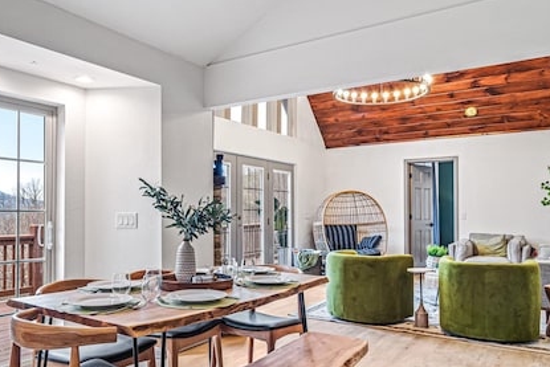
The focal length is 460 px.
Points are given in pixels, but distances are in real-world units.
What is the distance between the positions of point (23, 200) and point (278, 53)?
2240mm

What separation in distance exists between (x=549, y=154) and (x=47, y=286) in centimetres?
771

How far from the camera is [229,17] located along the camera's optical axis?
3543 millimetres

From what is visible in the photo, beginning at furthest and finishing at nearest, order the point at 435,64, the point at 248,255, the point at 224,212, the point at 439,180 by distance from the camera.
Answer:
the point at 439,180 → the point at 248,255 → the point at 435,64 → the point at 224,212

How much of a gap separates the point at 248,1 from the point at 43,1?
4.73 feet

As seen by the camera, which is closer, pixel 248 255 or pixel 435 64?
pixel 435 64

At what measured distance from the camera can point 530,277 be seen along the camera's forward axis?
4005 mm

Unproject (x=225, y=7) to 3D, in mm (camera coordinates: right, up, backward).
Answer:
(-370, 1296, -3407)

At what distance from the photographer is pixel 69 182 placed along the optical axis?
3.43 m

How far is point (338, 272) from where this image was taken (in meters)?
4.79

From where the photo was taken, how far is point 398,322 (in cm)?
471

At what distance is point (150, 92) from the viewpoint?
3.52m

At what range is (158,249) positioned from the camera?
339 cm

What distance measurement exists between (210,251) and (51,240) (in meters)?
1.32

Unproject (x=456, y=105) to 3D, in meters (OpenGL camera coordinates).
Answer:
(2.89, 1.24, -7.69)

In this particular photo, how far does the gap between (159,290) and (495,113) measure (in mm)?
7017

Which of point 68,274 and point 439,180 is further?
point 439,180

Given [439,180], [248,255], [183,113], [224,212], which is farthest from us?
[439,180]

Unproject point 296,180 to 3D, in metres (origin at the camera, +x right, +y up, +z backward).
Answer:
(0.36, 0.04, -8.23)

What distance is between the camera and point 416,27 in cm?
312

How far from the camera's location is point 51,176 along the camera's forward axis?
133 inches

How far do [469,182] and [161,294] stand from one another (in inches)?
284

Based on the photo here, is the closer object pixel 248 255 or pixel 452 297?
pixel 452 297
